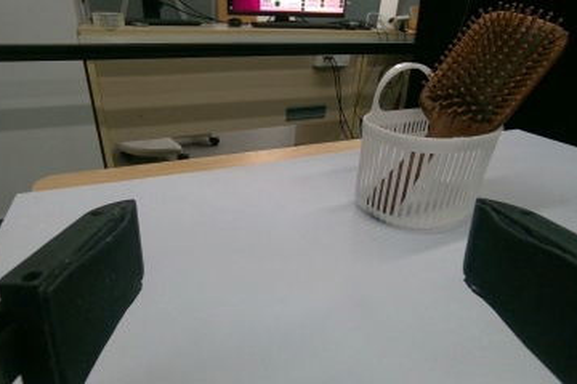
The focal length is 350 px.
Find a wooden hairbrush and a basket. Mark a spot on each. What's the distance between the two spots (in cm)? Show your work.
Wooden hairbrush: pixel (504, 52), depth ≈ 30.9 cm
Basket: pixel (420, 172), depth ≈ 31.2 cm
Gap across the image ≈ 13.1 cm
Depth gap = 31.2 - 30.9 = 0.3 cm
Distance = √(gap across the image² + depth gap²) = √(13.1² + 0.3²) = 13.1 cm
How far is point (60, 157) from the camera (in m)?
1.284
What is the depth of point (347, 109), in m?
1.703
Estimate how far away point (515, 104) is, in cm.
31.2
